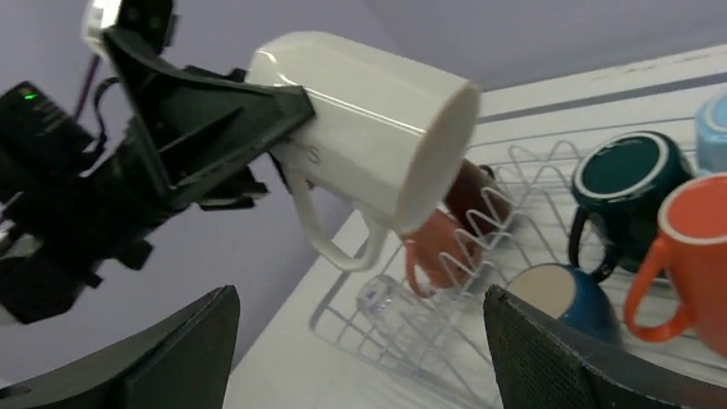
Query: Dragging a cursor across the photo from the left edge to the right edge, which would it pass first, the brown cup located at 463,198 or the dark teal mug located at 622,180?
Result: The brown cup.
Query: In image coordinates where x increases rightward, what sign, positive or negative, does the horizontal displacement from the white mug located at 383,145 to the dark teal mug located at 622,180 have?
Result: Positive.
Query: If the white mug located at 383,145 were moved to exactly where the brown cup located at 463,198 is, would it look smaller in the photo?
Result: Yes.
